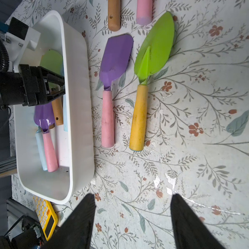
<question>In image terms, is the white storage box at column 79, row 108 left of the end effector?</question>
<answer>yep</answer>
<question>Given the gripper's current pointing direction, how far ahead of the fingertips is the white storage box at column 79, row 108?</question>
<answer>Approximately 0.189 m.</answer>
